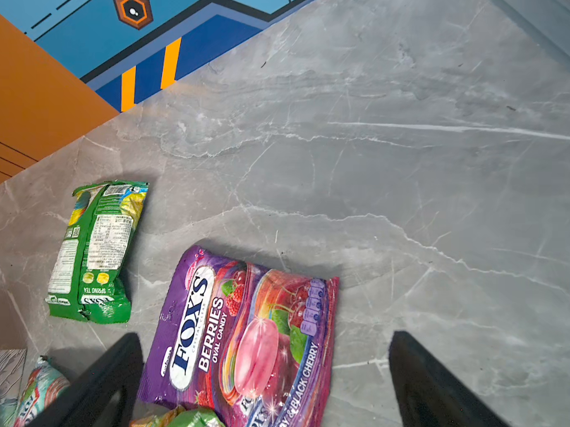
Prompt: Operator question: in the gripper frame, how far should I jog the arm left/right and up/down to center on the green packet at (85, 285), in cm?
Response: Left by 19.9 centimetres; down by 14.6 centimetres

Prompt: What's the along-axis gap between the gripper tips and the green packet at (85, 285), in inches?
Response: 6.9 inches

